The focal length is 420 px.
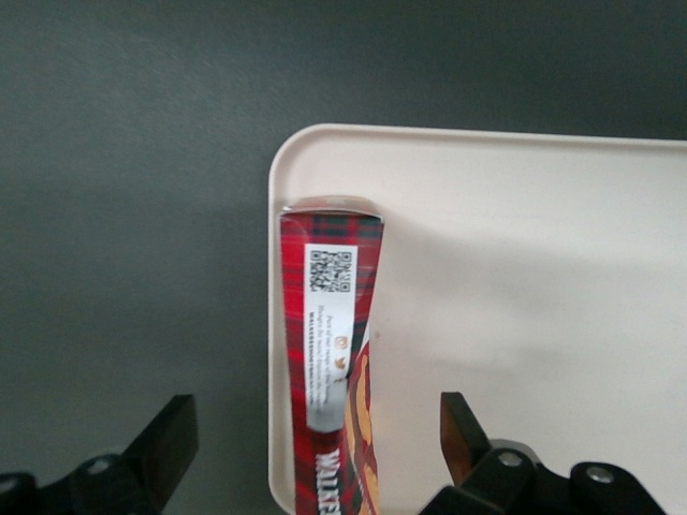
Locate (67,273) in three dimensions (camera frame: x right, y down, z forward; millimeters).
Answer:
(-180, 6, 266)

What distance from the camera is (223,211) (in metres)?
0.259

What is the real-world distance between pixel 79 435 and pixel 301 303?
0.238m

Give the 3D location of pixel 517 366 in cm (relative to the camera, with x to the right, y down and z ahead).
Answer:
(11.5, 6.9, 27.8)

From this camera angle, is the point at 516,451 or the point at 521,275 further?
the point at 521,275

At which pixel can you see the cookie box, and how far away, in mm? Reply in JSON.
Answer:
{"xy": [327, 366], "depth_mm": 160}

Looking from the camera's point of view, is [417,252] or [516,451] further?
[417,252]

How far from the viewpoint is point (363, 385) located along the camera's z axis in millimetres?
207

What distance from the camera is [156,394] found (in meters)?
0.283

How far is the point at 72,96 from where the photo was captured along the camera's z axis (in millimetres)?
245

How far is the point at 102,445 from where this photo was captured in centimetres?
29.0

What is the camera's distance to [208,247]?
263mm

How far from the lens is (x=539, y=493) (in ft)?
0.319

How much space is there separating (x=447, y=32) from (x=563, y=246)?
148 mm

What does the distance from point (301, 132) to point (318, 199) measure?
1.57 inches

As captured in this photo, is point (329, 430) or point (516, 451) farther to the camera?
point (329, 430)

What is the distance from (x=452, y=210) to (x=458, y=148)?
0.037 m

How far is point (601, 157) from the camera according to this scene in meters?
0.252
